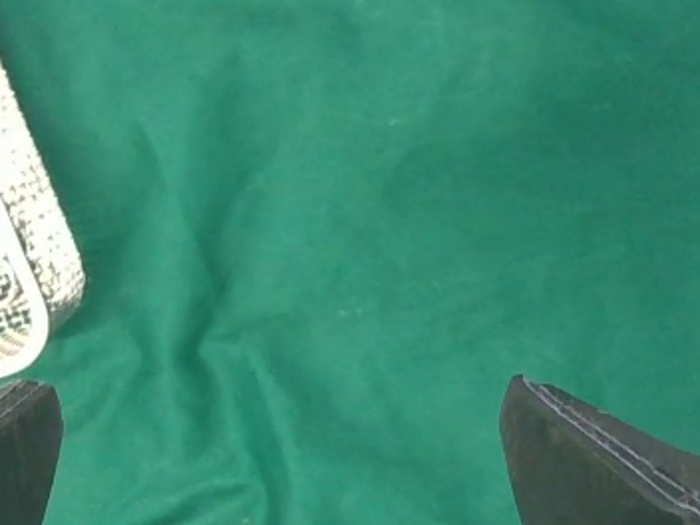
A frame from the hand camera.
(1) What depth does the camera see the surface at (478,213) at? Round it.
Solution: It's roughly 0.35 m from the lens.
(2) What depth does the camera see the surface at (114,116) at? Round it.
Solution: It's roughly 0.35 m from the lens.
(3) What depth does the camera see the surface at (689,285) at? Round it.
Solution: It's roughly 0.36 m from the lens.
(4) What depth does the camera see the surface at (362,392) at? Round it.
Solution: It's roughly 0.38 m from the lens.
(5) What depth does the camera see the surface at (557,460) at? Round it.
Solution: It's roughly 0.12 m from the lens.
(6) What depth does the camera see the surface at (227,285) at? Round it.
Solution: It's roughly 0.37 m from the lens.
